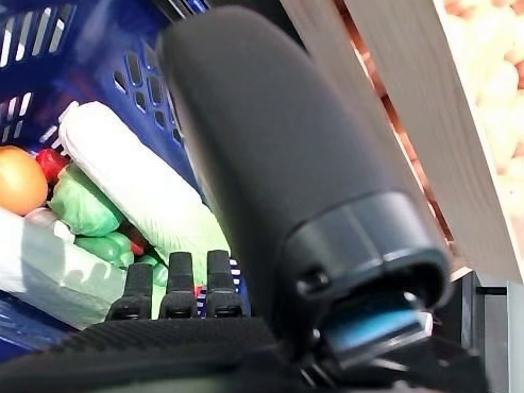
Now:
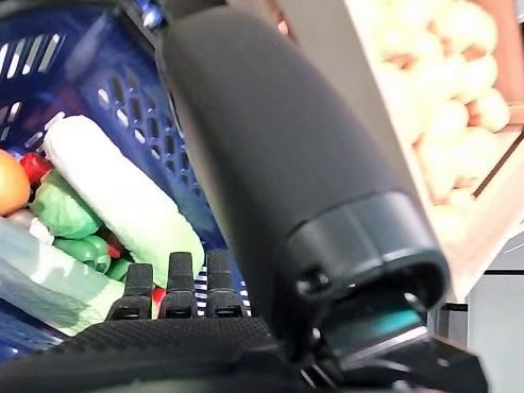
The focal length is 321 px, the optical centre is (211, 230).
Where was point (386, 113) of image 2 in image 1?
[447, 65]
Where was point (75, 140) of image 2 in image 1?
[92, 128]
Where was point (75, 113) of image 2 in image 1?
[90, 99]
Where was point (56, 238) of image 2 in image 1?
[78, 236]
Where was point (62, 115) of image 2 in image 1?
[76, 103]
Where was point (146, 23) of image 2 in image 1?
out of view
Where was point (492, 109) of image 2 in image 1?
out of view
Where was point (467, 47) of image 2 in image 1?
out of view
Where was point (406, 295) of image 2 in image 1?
on the gripper
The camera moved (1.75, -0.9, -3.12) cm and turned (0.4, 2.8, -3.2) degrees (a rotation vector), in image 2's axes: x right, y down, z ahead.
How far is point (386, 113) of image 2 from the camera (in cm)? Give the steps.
In image 1: (447, 65)
Lens distortion: small
Corrected for the turn = (447, 65) rotated by (-0.4, -2.8, 3.2) degrees = (431, 86)
Shift in x = 431 - 386 = 45 px
Pixels from centre = 431 - 211 = 220 px
Depth = (focal length * move right - pixels from centre * move ahead) / shift = (321 * 1.75 - 220 * (-3.12)) / 45 = (561.75 - (-686.4)) / 45 = 1248.15 / 45 = 27.7 cm
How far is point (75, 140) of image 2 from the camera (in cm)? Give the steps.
In image 1: (92, 128)
Lens distortion: small
Corrected for the turn = (92, 128) rotated by (-0.4, -2.8, 3.2) degrees = (80, 122)
Shift in y = 122 - 140 = -18 px
Pixels from centre = 122 - 230 = -108 px
Depth = (focal length * move down - pixels from centre * move ahead) / shift = (321 * (-0.9) - (-108) * (-3.12)) / (-18) = (-288.9 - 336.96) / (-18) = -625.86 / (-18) = 34.8 cm
